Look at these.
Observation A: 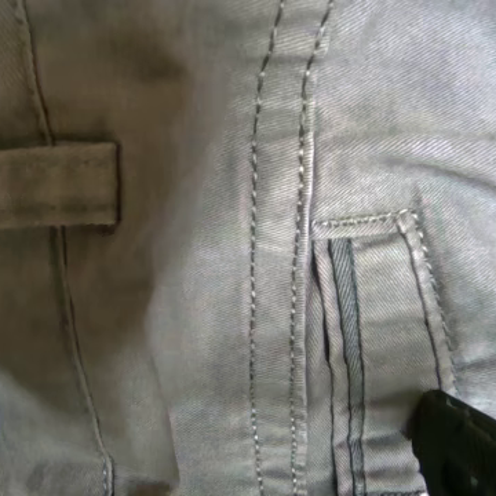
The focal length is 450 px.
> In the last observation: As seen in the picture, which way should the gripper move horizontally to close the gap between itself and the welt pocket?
Left
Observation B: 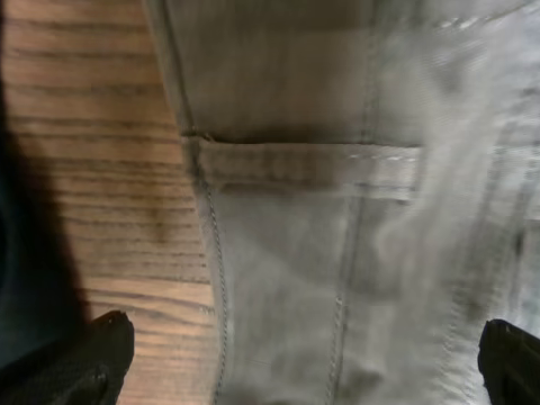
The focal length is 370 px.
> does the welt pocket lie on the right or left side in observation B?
Right
